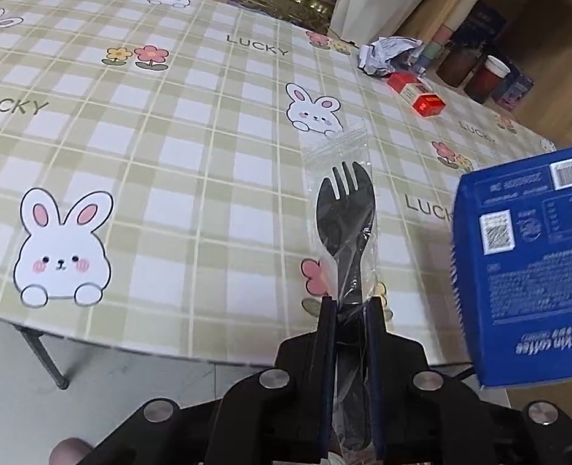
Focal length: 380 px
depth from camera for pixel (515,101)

That's 83.5 cm.

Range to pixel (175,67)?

38.4 cm.

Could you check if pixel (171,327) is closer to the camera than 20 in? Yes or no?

Yes.

